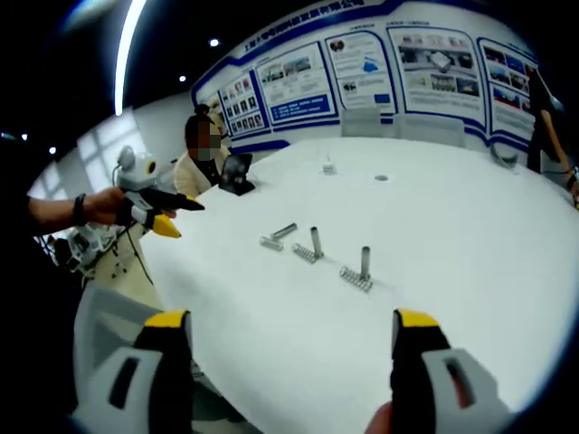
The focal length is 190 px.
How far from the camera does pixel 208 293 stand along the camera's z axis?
298 mm

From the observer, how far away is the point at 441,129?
2.213 feet

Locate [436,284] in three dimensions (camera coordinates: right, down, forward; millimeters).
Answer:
(204, 86, 203)

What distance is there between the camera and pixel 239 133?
3.28 m

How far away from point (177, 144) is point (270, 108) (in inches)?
102.03

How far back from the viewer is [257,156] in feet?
11.14

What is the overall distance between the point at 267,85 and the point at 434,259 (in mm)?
3012

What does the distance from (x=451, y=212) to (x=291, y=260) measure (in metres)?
0.36

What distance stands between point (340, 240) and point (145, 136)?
4719 mm

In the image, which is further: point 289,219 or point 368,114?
point 368,114

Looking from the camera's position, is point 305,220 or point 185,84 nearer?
point 305,220

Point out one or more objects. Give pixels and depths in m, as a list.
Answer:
- pins (316, 241): 0.294 m
- person (201, 154): 0.902 m

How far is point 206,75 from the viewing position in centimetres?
274.7

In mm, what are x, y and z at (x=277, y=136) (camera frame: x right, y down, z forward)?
(-245, -1400, 2829)

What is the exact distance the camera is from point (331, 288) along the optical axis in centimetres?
25.6

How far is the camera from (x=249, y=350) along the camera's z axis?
0.20 metres

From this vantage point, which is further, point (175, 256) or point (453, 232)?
point (175, 256)

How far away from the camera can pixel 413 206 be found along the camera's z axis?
35.9 cm
